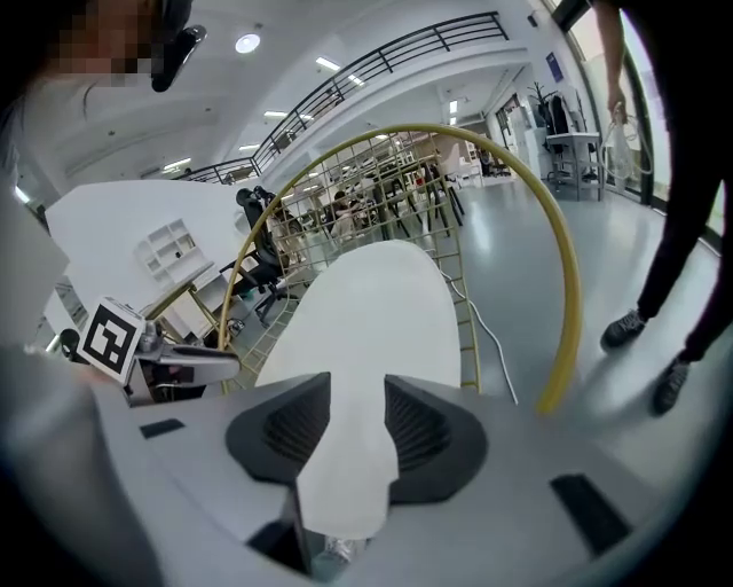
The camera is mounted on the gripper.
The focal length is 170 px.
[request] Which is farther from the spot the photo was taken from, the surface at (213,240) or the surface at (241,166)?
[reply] the surface at (241,166)
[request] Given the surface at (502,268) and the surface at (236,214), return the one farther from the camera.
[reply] the surface at (236,214)
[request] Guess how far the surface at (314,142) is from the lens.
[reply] 10.8 feet
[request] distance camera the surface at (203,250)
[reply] 7.7 feet
